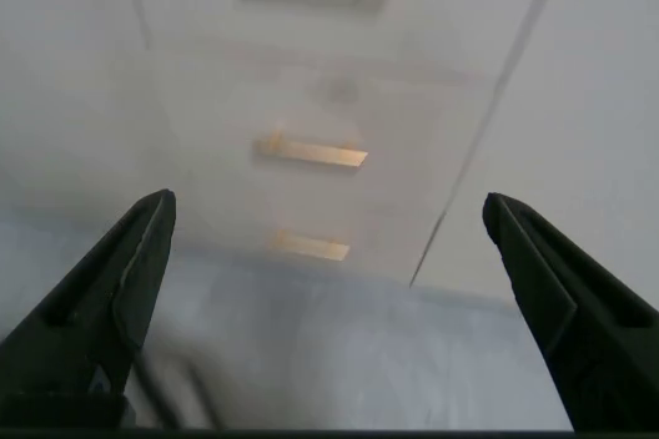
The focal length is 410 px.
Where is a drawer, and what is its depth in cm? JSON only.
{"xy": [436, 33], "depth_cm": 42.1}
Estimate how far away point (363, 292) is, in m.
0.837
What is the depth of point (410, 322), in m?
0.800
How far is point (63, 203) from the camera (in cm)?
83.3
